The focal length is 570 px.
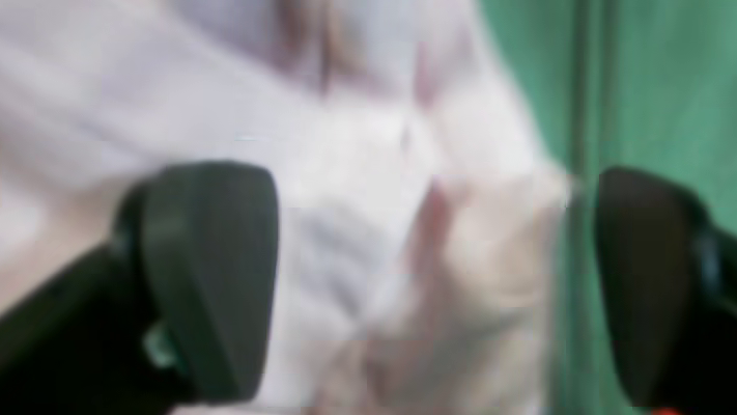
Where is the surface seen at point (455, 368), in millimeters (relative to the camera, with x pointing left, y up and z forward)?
(-20, -37, 127)

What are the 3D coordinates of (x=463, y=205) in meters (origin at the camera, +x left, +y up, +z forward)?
(-0.022, 0.000, 0.126)

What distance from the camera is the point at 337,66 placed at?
4.79 inches

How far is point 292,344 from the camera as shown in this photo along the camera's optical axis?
132 mm

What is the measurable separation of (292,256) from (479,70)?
5.9cm

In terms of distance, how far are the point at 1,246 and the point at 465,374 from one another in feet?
0.353

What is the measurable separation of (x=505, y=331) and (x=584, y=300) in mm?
23

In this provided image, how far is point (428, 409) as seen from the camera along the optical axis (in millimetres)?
130

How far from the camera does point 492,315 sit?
122 millimetres

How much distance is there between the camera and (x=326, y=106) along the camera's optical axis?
12.8 cm

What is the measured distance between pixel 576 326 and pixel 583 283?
0.035 feet

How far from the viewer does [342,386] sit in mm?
134

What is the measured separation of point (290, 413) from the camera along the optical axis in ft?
0.444

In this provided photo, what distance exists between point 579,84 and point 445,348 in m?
0.067

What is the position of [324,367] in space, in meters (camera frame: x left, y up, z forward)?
(0.010, -0.038, 0.134)

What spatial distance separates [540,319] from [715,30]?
77mm

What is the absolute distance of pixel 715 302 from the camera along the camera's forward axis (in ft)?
0.202

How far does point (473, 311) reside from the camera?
0.123 metres
